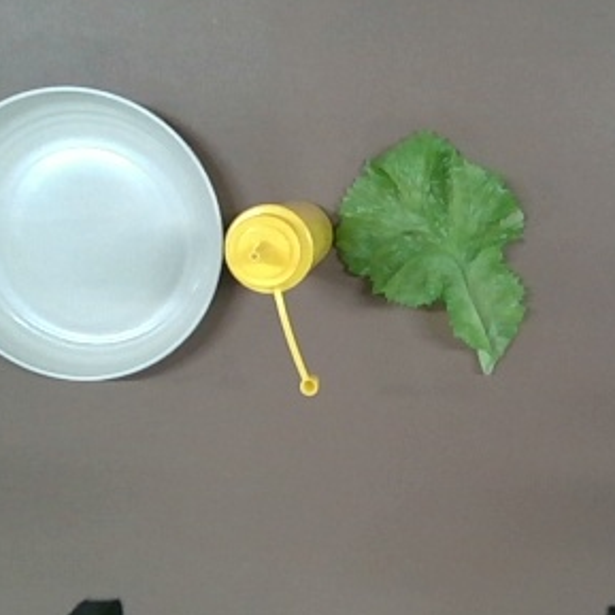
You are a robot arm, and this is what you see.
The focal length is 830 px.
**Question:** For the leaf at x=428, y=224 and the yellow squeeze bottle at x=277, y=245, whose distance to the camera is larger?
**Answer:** leaf

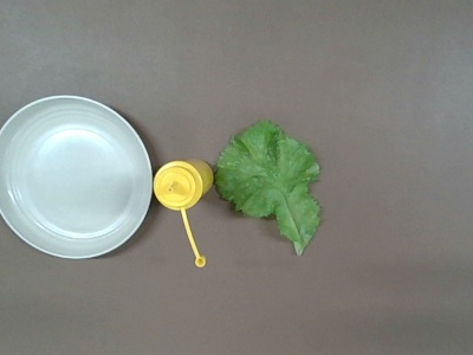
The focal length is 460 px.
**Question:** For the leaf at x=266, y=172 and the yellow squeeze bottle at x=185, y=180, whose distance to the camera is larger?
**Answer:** leaf

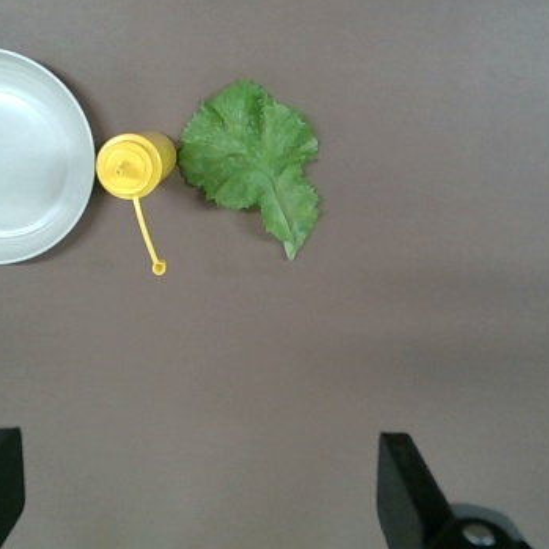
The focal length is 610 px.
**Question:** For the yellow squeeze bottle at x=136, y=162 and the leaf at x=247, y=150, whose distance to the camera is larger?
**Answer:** leaf

